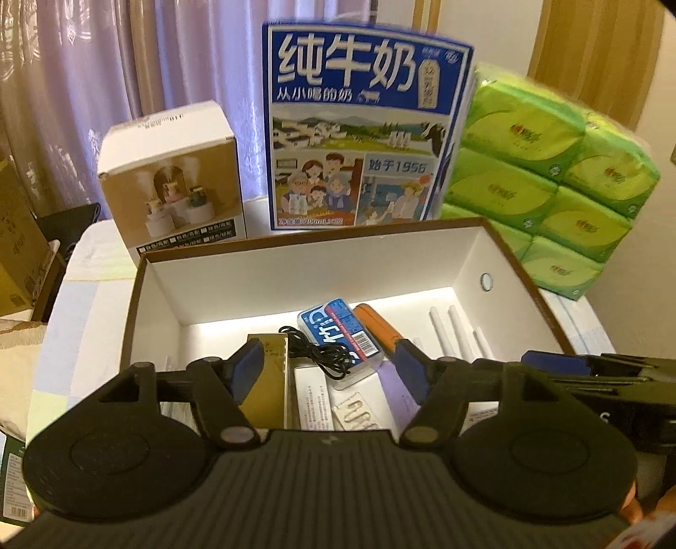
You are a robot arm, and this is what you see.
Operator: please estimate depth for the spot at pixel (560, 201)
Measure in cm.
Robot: 30
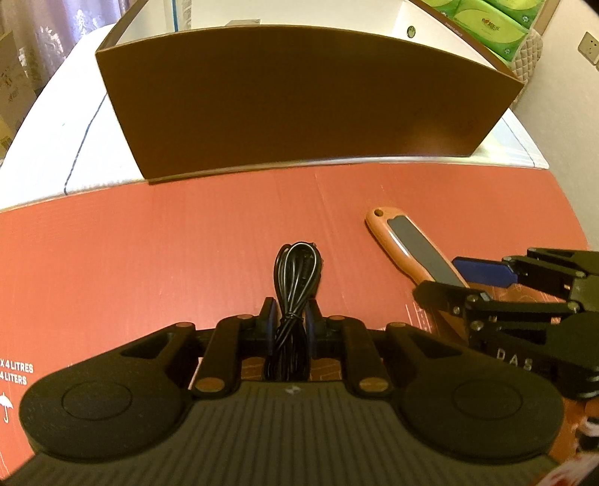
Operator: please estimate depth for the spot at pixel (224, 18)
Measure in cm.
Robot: 27
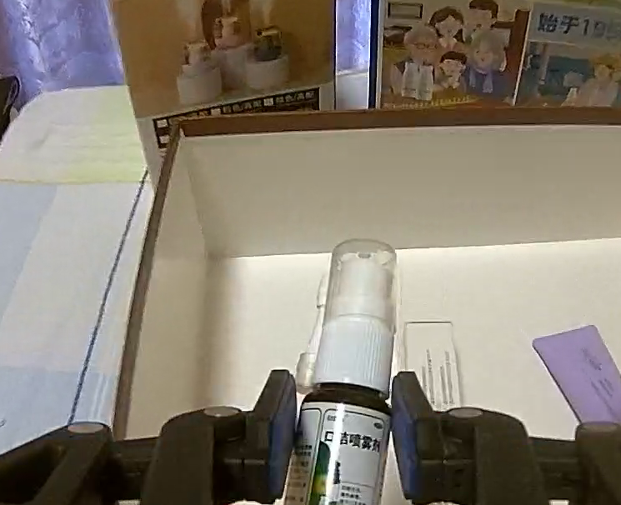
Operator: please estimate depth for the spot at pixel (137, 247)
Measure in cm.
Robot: 43
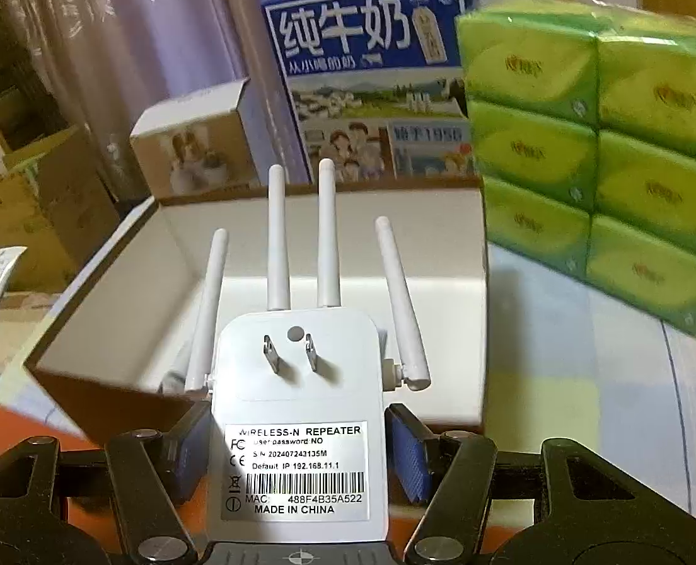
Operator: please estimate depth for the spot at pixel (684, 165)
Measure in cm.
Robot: 28
